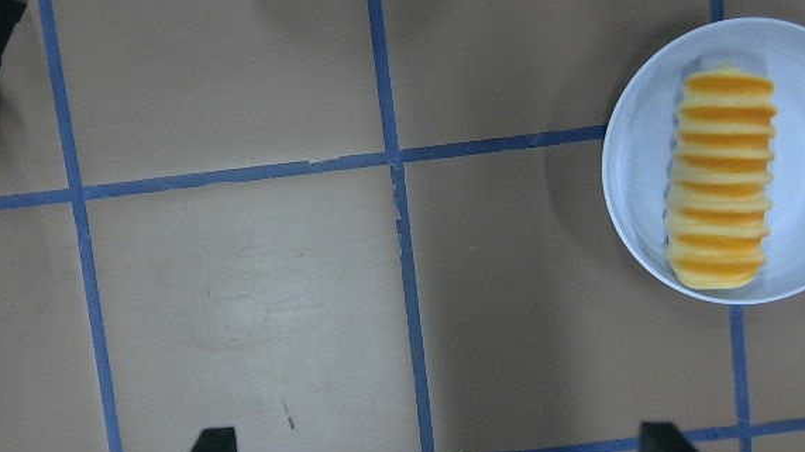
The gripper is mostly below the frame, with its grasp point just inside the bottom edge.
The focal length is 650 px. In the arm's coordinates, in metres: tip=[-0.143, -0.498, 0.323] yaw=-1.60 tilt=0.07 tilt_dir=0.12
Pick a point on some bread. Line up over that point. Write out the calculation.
Bread: at (719, 204)
Going straight down, the gripper lands at: (408, 261)
Gap right in the picture: about 0.207 m
Gap up in the picture: about 0.040 m
Picture right, in the arm's axes = (cos(yaw), sin(yaw)) = (cos(-1.60), sin(-1.60)) = (-0.029, -1.000)
Picture up, in the arm's axes = (-sin(yaw), cos(yaw)) = (1.000, -0.029)
Move = gap right * picture right + gap up * picture up = 0.207 * (-0.029, -1.000) + 0.040 * (1.000, -0.029) = (0.034, -0.208) m
Goal = tip + move = (-0.143, -0.498) + (0.034, -0.208) = (-0.109, -0.706) m
Distance to move = sqrt(0.034^2 + (-0.208)^2) = 0.211 m
Lined up before the move (within 0.02 m)? 0.211 >= 0.02, so no
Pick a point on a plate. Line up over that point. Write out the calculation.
Plate: at (781, 49)
Going straight down, the gripper lands at: (408, 261)
Gap right in the picture: about 0.265 m
Gap up in the picture: about 0.147 m
Picture right, in the arm's axes = (cos(yaw), sin(yaw)) = (cos(-1.60), sin(-1.60)) = (-0.029, -1.000)
Picture up, in the arm's axes = (-sin(yaw), cos(yaw)) = (1.000, -0.029)
Move = gap right * picture right + gap up * picture up = 0.265 * (-0.029, -1.000) + 0.147 * (1.000, -0.029) = (0.139, -0.269) m
Goal = tip + move = (-0.143, -0.498) + (0.139, -0.269) = (-0.004, -0.767) m
Distance to move = sqrt(0.139^2 + (-0.269)^2) = 0.303 m
Lined up before the move (within 0.02 m)? 0.303 >= 0.02, so no
